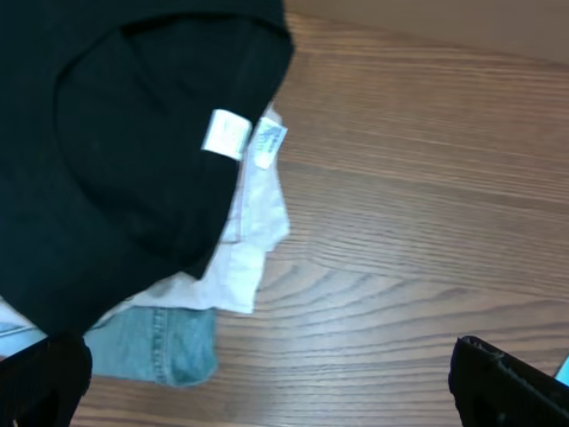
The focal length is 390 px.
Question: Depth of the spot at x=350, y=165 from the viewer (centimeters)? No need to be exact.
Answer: I'd estimate 35 cm.

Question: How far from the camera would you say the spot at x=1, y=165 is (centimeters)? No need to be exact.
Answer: I'd estimate 19 cm.

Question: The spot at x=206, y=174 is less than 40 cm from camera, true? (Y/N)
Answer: Y

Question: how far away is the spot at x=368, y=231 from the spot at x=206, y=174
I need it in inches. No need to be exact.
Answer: I get 6 in.

